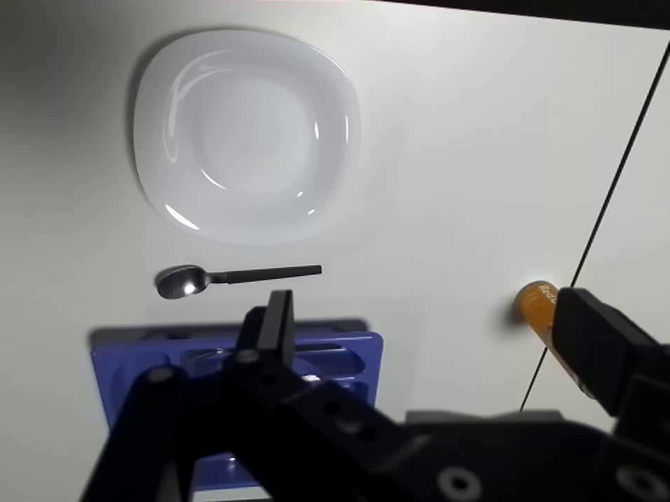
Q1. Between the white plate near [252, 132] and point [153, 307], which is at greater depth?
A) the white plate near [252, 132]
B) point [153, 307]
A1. B) point [153, 307]

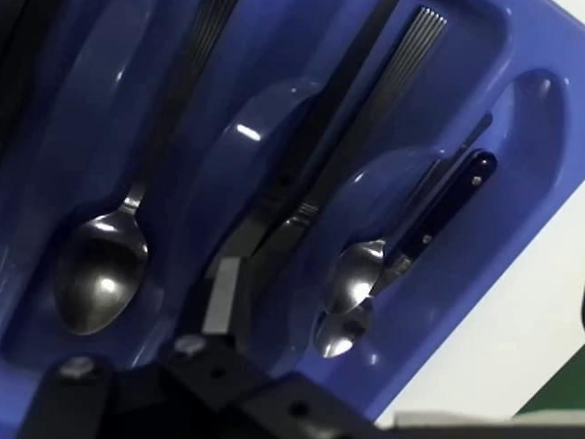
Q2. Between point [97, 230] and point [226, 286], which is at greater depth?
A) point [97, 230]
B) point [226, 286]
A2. A) point [97, 230]

